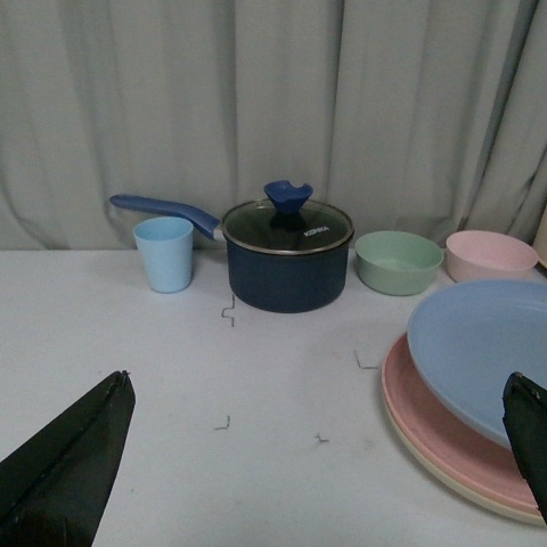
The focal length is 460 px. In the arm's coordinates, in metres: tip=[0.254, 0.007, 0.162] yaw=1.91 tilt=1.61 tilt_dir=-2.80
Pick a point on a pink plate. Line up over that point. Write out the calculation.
Pink plate: at (468, 462)
Going straight down, the gripper lands: below the image
Error right in the image ≈ 0.159 m
Error up in the image ≈ 0.175 m
Image right, in the arm's axes = (cos(yaw), sin(yaw)) = (cos(1.91), sin(1.91)) = (-0.333, 0.943)
Image up, in the arm's axes = (-sin(yaw), cos(yaw)) = (-0.943, -0.333)
Move = error right · image right + error up · image up = 0.159 · (-0.333, 0.943) + 0.175 · (-0.943, -0.333) = (-0.218, 0.092) m
New position = tip + move = (0.254, 0.007) + (-0.218, 0.092) = (0.036, 0.099) m
Length of the move = √((-0.218)² + 0.092²) = 0.237 m
Lined up to begin with (within 0.02 m)? 0.237 ≥ 0.02, so no
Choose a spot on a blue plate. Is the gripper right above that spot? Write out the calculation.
Blue plate: at (476, 331)
Going straight down, the gripper lands: below the image
Error right in the image ≈ 0.203 m
Error up in the image ≈ 0.293 m
Image right, in the arm's axes = (cos(yaw), sin(yaw)) = (cos(1.91), sin(1.91)) = (-0.333, 0.943)
Image up, in the arm's axes = (-sin(yaw), cos(yaw)) = (-0.943, -0.333)
Move = error right · image right + error up · image up = 0.203 · (-0.333, 0.943) + 0.293 · (-0.943, -0.333) = (-0.344, 0.094) m
New position = tip + move = (0.254, 0.007) + (-0.344, 0.094) = (-0.090, 0.101) m
Length of the move = √((-0.344)² + 0.094²) = 0.357 m
Lined up (within 0.02 m)? 0.357 ≥ 0.02, so no
